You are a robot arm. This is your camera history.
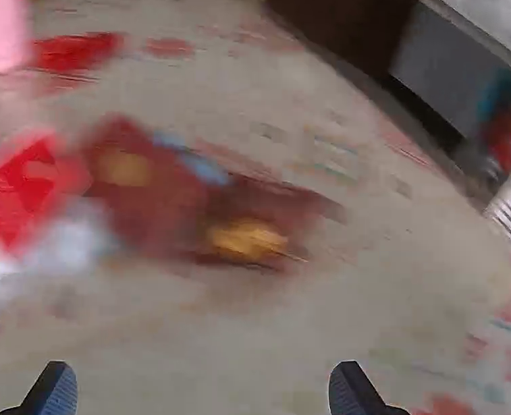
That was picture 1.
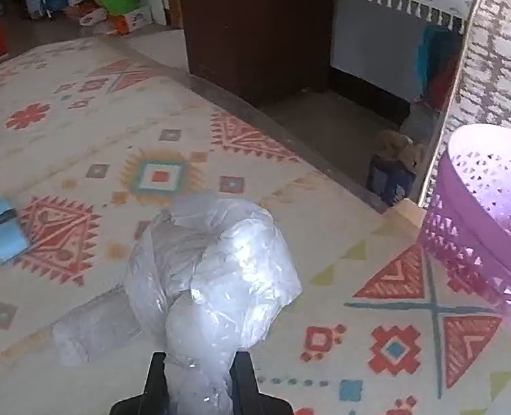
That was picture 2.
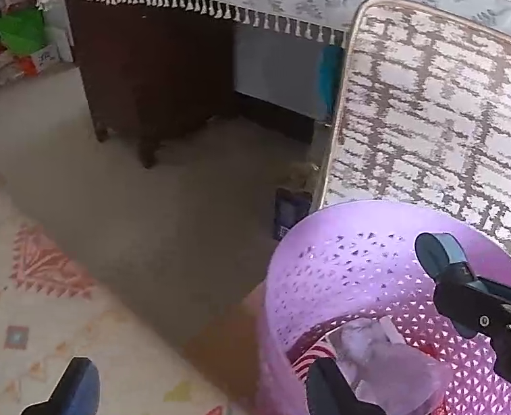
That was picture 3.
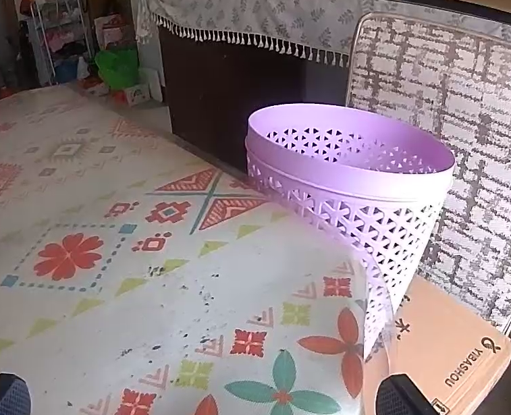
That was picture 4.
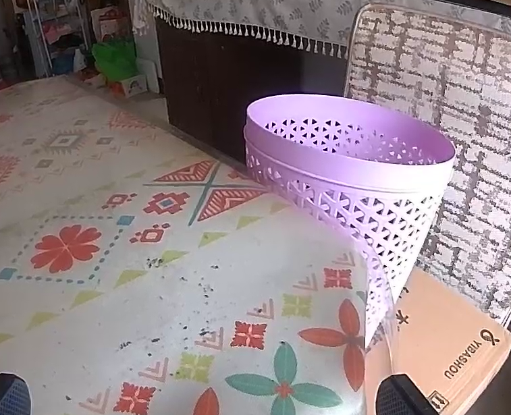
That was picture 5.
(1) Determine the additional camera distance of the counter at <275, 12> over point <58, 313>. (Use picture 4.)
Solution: By about 95.5 cm.
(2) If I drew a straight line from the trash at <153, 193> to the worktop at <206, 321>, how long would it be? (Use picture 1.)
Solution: Close to 7.6 cm.
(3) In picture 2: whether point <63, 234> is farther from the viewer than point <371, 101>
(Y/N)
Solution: N.
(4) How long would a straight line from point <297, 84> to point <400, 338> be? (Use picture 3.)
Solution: I'd say 142.7 cm.
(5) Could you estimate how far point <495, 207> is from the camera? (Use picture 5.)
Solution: Its depth is about 54.6 cm.
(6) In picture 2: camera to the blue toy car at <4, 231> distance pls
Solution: Estimated at 25.5 cm.
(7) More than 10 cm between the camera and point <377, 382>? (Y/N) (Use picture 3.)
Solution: Y.
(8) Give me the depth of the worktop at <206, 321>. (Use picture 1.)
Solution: It's roughly 21.3 cm from the lens.
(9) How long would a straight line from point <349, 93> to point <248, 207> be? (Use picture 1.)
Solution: About 22.6 cm.
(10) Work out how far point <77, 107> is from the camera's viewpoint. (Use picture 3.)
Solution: Depth: 206.0 cm.
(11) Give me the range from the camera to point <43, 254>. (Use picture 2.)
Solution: It's 26.4 cm away.
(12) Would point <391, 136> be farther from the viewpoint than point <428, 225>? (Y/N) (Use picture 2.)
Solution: Y.
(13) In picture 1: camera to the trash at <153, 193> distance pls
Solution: 22.5 cm, roughly.
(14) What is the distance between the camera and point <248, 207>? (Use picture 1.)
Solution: I'd estimate 22.8 cm.
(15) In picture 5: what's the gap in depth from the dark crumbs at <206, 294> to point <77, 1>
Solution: 323.1 cm more distance.
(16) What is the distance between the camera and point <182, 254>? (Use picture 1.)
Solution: Around 23.9 cm.
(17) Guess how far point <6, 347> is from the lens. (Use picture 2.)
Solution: I'd say 20.9 cm.
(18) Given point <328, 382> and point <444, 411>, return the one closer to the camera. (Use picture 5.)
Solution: Point <328, 382>, I think.
